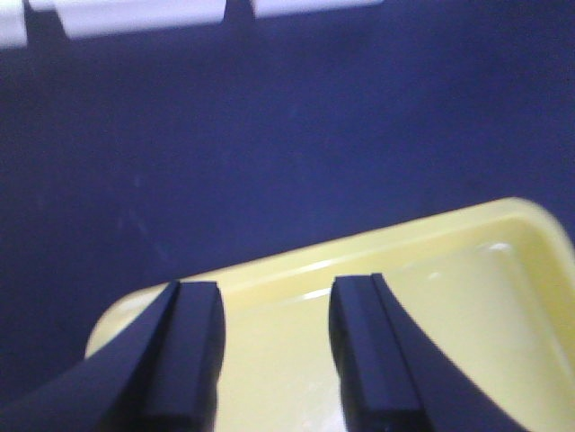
What distance separates the point at (340, 220) from the camera?
Options: 33 centimeters | 157 centimeters | 72 centimeters
Answer:
33 centimeters
Tell which is farther away: the point at (61, 357) or the point at (312, 228).
Options: the point at (61, 357) | the point at (312, 228)
Answer:
the point at (312, 228)
Estimate the camera's range to the point at (363, 22).
Options: 73 centimeters | 24 centimeters | 14 centimeters | 42 centimeters
Answer:
42 centimeters
depth from camera for the point at (62, 51)
Options: 64 centimeters | 36 centimeters
Answer:
36 centimeters
How far back from the lens is the point at (181, 156)?
Options: 52 centimeters | 34 centimeters
Answer:
34 centimeters
Please tell me the depth of the point at (547, 110) as seen from the camera.
Options: 41 centimeters | 29 centimeters
Answer:
41 centimeters
